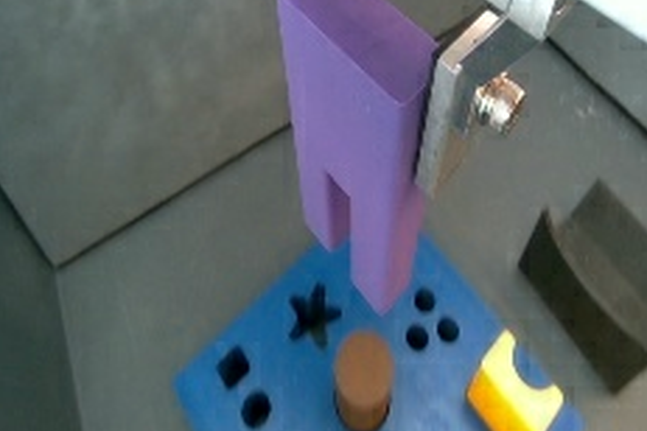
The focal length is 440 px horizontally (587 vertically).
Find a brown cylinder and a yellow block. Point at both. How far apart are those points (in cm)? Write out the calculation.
Brown cylinder: at (362, 362), depth ~ 30.2 cm
Yellow block: at (519, 415), depth ~ 28.8 cm
Offset in the image plane ~ 10.5 cm
Depth offset = 30.2 - 28.8 = 1.4 cm
Straight-line distance = sqrt(offset in the image plane**2 + depth offset**2) = sqrt(10.5**2 + 1.4**2) = 10.6 cm
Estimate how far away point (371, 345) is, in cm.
30.8
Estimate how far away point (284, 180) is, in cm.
50.1
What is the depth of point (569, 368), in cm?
39.9
